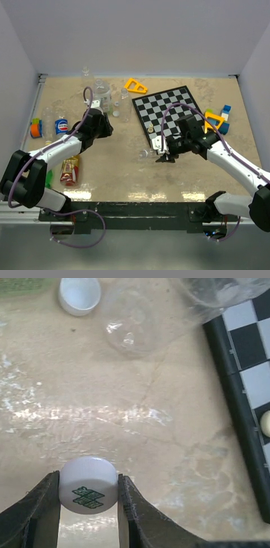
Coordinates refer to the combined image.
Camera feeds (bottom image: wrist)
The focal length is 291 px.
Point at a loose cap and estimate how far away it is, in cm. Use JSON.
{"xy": [79, 291], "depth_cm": 22.2}
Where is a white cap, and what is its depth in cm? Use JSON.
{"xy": [90, 489], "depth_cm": 13.3}
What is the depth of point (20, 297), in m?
0.215
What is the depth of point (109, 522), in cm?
23.4
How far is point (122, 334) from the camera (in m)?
0.240
